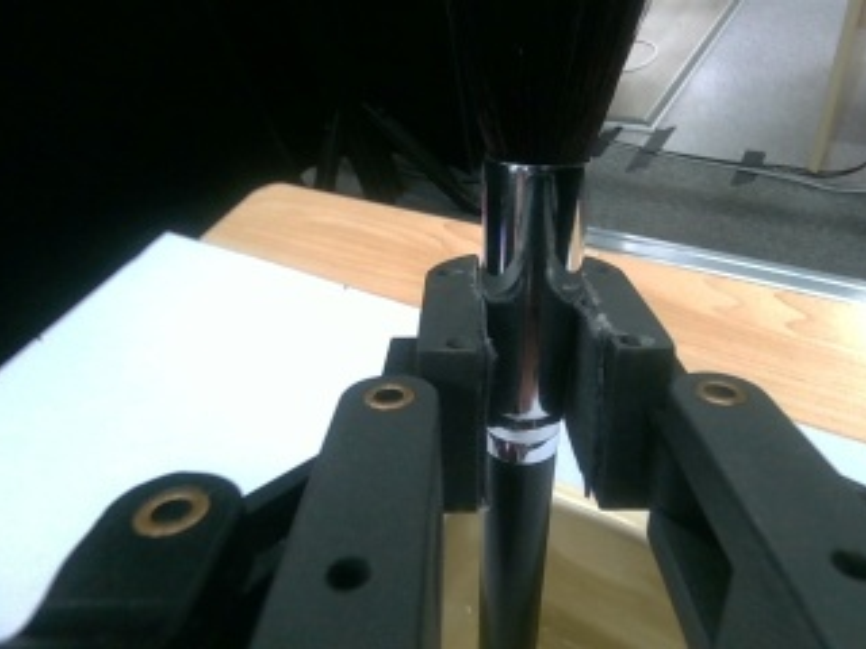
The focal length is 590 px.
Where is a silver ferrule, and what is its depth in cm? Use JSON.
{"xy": [531, 193], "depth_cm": 8.7}
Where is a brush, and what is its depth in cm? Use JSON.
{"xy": [548, 128], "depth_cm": 8.2}
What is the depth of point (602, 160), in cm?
164.8
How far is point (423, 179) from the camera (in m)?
1.667
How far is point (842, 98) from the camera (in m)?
1.375
